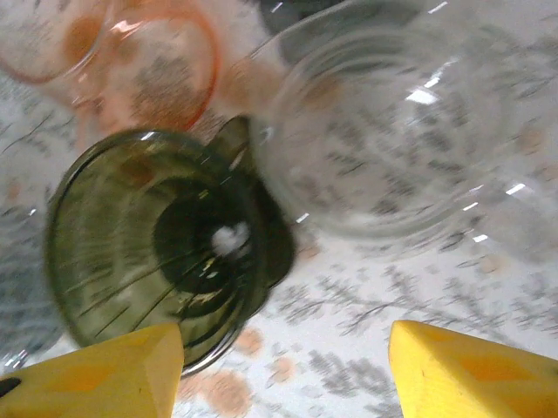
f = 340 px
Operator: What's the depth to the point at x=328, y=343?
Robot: The estimated depth of the point at x=328, y=343 from the camera is 199 mm.
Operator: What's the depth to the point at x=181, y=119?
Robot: The estimated depth of the point at x=181, y=119 from the camera is 231 mm.
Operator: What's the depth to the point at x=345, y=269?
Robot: The estimated depth of the point at x=345, y=269 from the camera is 198 mm.
